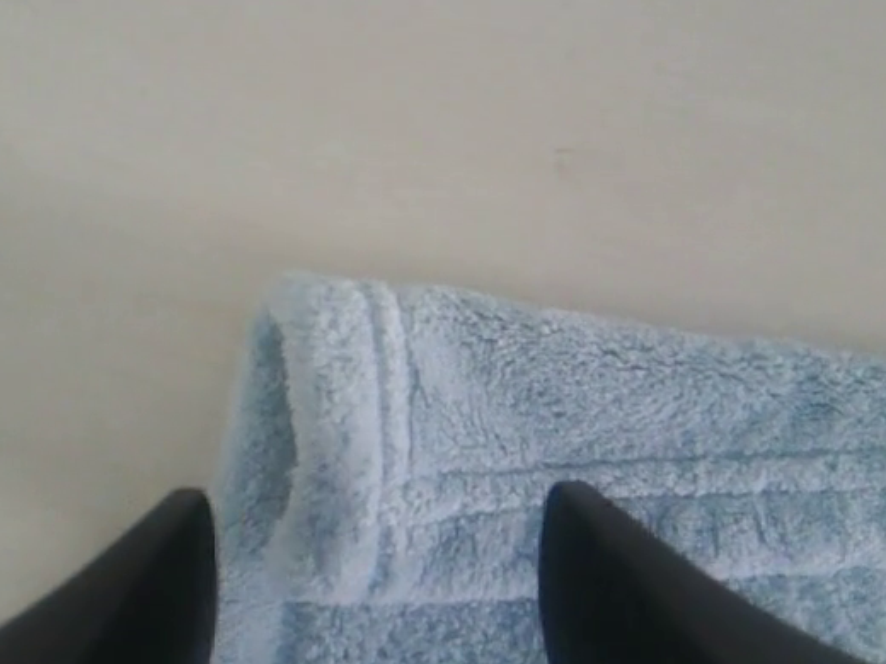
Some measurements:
Prompt: The towel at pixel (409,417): lateral and vertical shift needed to align the TCP? In mm, please. Format: JSON Positive means right and up.
Response: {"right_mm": 4, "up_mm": 7}

Prompt: How far ahead, along the approach direction, is the towel from the gripper fingers? In mm, please. Format: JSON
Response: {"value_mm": 42}

